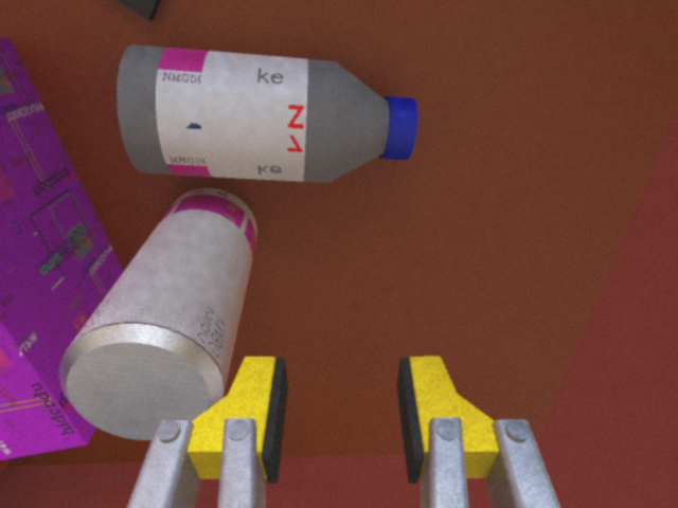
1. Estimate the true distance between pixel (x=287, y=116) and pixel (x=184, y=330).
96mm
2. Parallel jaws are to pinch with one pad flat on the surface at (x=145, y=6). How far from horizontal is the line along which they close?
89 deg
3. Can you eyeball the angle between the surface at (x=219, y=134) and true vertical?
86 deg
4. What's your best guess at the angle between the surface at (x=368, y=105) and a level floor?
50 deg
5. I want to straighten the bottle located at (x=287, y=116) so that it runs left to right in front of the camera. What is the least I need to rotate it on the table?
5 deg
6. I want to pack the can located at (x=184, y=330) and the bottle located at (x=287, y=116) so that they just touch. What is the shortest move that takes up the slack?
16mm
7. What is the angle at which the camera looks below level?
61 deg
